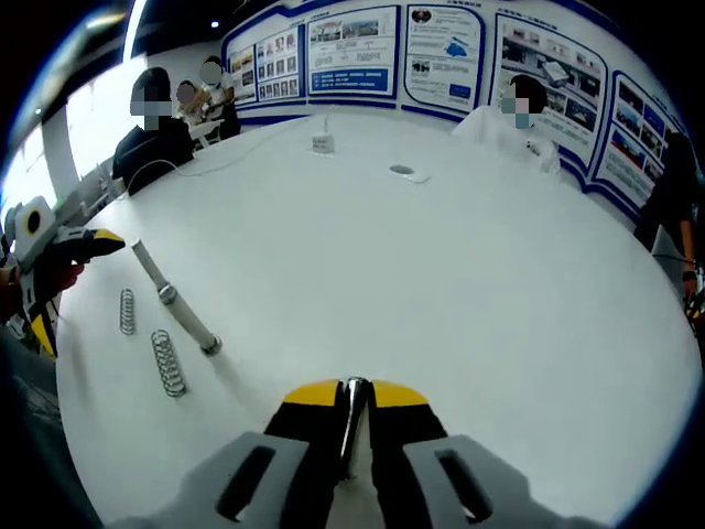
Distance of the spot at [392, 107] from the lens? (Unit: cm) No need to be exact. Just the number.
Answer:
180
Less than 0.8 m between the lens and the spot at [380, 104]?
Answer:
Nope.
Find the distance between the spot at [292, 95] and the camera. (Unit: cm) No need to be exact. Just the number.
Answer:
231
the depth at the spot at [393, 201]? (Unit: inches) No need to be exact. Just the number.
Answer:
11
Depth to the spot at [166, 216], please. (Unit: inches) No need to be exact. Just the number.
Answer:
10
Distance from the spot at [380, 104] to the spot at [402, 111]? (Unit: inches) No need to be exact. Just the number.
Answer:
10
